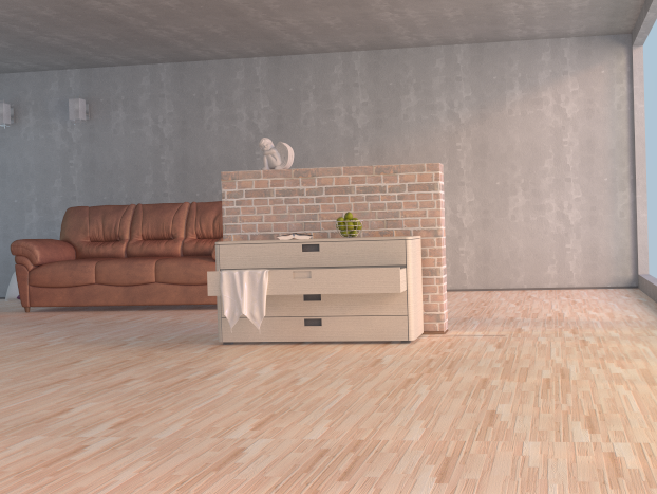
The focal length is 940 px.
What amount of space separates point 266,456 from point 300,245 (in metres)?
2.73

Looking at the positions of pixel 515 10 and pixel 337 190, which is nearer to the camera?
pixel 337 190

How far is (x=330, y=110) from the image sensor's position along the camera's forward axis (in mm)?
9633

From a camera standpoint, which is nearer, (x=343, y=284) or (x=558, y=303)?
(x=343, y=284)

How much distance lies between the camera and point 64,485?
2.61m

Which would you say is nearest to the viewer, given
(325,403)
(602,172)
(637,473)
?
(637,473)

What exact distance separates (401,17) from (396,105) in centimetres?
153

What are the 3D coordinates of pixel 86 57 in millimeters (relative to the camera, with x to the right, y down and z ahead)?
(-2448, -1916, 9636)

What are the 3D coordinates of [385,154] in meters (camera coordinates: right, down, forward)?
(0.58, -0.94, 9.51)

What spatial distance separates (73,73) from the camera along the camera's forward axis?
10.3m

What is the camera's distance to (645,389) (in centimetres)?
364

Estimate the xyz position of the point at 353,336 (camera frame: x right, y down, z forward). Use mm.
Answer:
(145, 519, 5422)

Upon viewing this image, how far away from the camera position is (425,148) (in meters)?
9.41

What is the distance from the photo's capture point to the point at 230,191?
6.06m

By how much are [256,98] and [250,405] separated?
654cm

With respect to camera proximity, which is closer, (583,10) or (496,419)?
(496,419)

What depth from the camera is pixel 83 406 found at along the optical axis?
12.4 feet

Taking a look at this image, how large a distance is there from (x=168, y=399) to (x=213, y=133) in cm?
635

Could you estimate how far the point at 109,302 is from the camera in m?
8.36

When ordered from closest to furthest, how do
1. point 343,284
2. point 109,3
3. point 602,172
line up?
1. point 343,284
2. point 109,3
3. point 602,172

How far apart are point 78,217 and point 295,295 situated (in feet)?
14.4

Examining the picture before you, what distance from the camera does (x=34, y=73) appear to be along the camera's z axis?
34.1ft

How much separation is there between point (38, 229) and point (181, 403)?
7.20 metres
